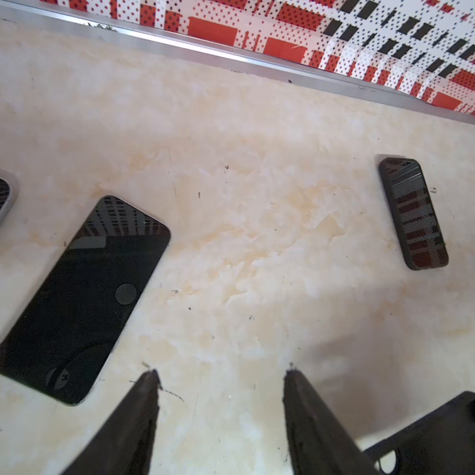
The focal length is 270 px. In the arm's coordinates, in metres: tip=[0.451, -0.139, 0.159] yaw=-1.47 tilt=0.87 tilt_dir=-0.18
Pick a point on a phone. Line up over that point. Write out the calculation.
Phone: pixel (55, 348)
Spot straight below the gripper: (164, 361)
Gap right in the image: about -0.080 m
Gap up in the image: about 0.011 m
Image right, in the arm's axes = (cos(yaw), sin(yaw)) = (cos(-1.47), sin(-1.47)) = (0.101, -0.995)
Image up, in the arm's axes = (-sin(yaw), cos(yaw)) = (0.995, 0.101)
Move = gap right * image right + gap up * image up = -0.080 * (0.101, -0.995) + 0.011 * (0.995, 0.101) = (0.003, 0.081) m
Goal = tip + move = (0.451, -0.139) + (0.003, 0.081) = (0.454, -0.058) m
Length of the move = sqrt(0.003^2 + 0.081^2) = 0.081 m
Lined up before the move (within 0.02 m)? 0.081 >= 0.02, so no
